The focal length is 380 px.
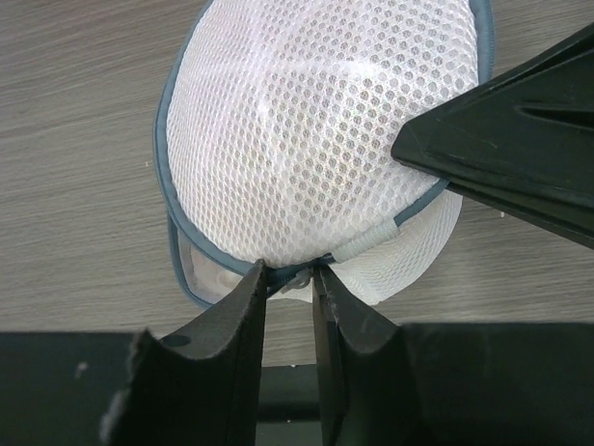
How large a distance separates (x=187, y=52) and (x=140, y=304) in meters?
0.211

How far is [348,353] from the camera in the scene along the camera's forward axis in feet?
0.222

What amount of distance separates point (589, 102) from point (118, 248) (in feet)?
1.075

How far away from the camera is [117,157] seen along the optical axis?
0.334m

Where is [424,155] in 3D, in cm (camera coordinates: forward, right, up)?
(11.2, 3.8, 2.0)

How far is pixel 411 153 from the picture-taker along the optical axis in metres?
0.115

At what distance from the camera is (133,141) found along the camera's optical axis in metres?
0.332

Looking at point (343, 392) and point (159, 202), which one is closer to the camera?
point (343, 392)

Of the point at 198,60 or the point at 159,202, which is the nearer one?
the point at 198,60

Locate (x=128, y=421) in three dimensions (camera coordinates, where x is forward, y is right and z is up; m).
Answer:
(0.035, -0.016, -0.019)

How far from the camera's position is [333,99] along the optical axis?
13.3 cm

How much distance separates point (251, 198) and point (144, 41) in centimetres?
27.3

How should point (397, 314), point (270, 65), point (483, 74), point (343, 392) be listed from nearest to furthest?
point (343, 392)
point (483, 74)
point (270, 65)
point (397, 314)

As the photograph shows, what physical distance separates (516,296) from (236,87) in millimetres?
227

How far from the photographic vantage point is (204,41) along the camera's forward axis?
0.180 m

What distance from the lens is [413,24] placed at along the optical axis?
0.413ft

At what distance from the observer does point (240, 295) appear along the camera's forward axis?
4.28 inches

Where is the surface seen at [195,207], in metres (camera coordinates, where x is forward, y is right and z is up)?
(0.168, -0.045, 0.007)

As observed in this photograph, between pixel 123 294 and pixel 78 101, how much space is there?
7.24 inches

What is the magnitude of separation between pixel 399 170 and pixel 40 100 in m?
0.377

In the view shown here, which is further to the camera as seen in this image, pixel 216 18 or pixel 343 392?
pixel 216 18

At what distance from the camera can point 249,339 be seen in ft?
0.325

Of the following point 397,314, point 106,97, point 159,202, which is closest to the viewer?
point 397,314
